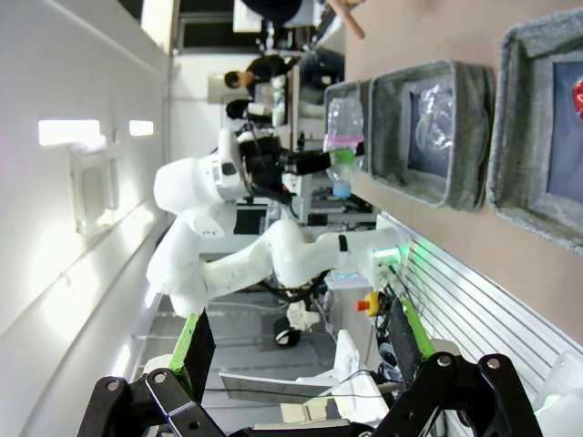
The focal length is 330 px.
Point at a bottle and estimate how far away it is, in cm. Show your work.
Location: (342, 138)
Endpoints: (324, 144), (356, 148)
Span in the image = √((356 - 324)² + (148 - 144)²) = 32 px
True span ≈ 5.3 cm
Distance = focal length × true span / span in the image = 330 × 5.3 / 32 = 54.7 cm
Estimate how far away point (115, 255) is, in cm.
315.4
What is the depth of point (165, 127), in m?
5.55
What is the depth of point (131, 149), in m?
3.87
